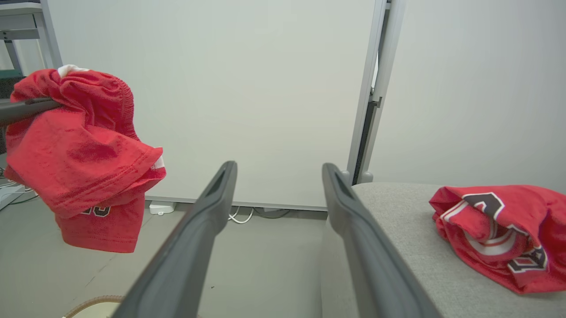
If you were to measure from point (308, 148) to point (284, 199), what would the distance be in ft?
0.739

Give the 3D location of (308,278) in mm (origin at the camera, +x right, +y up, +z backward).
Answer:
(83, -363, -648)

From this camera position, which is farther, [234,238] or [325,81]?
[234,238]

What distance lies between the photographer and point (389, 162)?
0.740 meters

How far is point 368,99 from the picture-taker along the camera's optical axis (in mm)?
660

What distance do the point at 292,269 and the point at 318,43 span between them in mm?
680

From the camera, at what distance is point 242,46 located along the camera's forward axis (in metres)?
0.619

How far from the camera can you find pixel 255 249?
2.422 feet

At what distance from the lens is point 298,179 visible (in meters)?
0.789

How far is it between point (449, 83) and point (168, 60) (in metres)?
0.840

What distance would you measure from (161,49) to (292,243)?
75.5 cm

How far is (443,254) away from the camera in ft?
0.925

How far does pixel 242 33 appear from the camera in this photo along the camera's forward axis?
606 millimetres

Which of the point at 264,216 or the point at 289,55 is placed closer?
the point at 289,55

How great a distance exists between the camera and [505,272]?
23.5cm

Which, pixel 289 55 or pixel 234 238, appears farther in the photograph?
pixel 234 238

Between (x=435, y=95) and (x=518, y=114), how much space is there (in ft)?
0.922

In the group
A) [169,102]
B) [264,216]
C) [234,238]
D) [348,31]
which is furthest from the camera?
[264,216]

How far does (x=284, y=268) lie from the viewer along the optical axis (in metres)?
0.676

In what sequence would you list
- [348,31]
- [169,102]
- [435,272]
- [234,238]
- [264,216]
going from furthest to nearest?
[264,216], [234,238], [169,102], [348,31], [435,272]

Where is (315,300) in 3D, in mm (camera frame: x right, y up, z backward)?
(94, -391, -586)

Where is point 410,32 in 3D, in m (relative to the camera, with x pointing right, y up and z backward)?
(0.353, 0.345, -0.573)

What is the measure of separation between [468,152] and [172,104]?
990 mm
